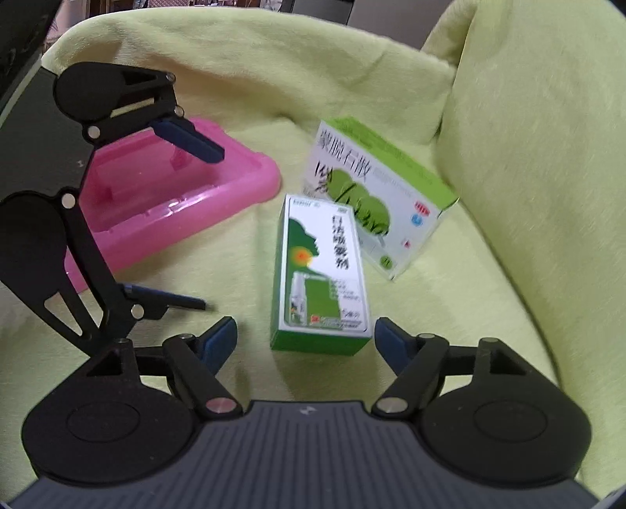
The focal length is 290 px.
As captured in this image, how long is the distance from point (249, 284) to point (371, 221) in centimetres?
10.3

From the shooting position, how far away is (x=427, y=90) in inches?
14.75

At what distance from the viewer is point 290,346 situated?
0.16 metres

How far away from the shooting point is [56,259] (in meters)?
0.09

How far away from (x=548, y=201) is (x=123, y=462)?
343 mm

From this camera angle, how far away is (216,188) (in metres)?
0.22

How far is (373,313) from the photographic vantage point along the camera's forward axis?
0.678 ft

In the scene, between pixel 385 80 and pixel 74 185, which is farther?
pixel 385 80

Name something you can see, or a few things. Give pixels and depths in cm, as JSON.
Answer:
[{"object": "pink tray", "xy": [219, 195], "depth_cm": 22.0}, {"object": "yellow-green blanket", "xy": [250, 90], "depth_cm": 31.7}]

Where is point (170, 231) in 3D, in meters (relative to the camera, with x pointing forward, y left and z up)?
(0.195, 0.098, 0.013)

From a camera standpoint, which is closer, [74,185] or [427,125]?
[74,185]

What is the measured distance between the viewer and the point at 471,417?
0.04 meters

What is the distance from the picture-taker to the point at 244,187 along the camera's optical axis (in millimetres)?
234

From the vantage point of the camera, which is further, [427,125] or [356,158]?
[427,125]

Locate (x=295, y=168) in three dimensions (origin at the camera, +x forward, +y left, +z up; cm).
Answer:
(30.4, 1.1, 8.6)

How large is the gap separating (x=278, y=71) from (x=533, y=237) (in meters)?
0.34

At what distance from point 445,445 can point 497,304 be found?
0.897 feet

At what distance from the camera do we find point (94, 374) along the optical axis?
59 mm
